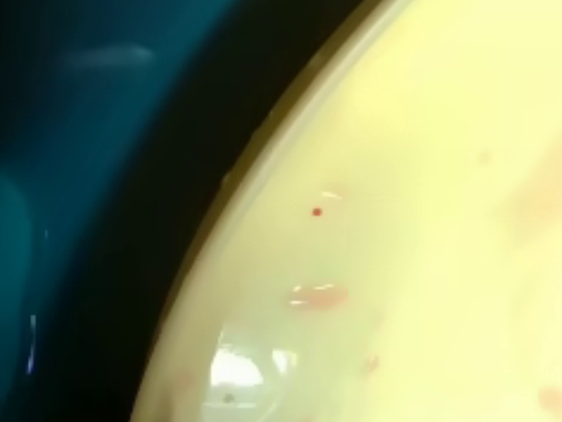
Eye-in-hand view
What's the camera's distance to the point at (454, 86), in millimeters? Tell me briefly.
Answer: The point at (454, 86) is at a depth of 92mm.
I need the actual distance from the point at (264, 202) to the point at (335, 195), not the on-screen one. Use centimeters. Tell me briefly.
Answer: The distance separating the point at (264, 202) and the point at (335, 195) is roughly 0.9cm.
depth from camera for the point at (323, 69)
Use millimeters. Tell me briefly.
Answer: The distance between the lens and the point at (323, 69) is 86mm.
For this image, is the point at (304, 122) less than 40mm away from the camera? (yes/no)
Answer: no
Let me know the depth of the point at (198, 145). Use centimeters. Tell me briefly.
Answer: Seen from the camera, the point at (198, 145) lies at a depth of 8.6cm.
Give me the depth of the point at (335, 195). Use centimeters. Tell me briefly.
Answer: The z-distance from the camera to the point at (335, 195) is 9.2cm.
